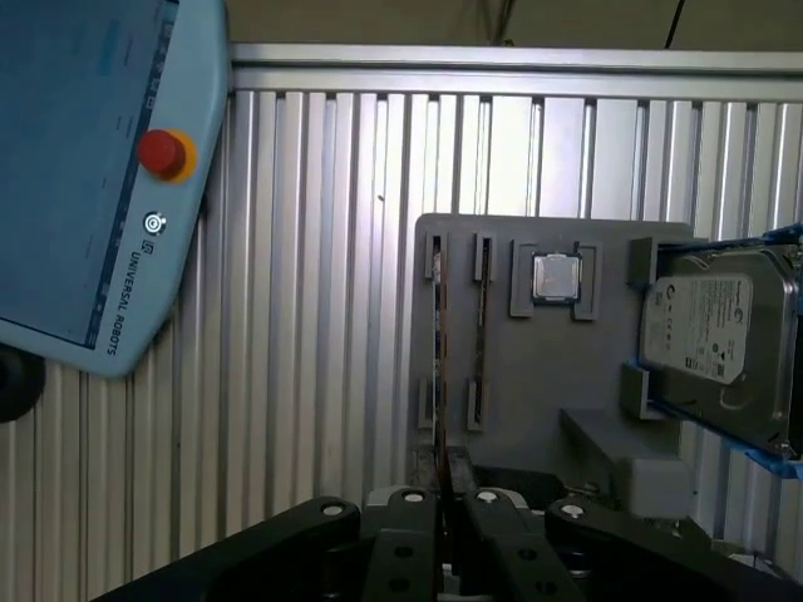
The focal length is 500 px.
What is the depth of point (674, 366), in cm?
31.7
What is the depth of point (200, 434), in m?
0.40
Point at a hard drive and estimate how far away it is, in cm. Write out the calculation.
Location: (720, 325)
Endpoints: (721, 242), (721, 430)
Apparent size = 430 - 242 = 188 px
Actual size ~ 10.5 cm
Distance = focal length * actual size / apparent size = 500 * 10.5 / 188 = 27.9 cm
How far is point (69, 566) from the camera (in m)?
0.41
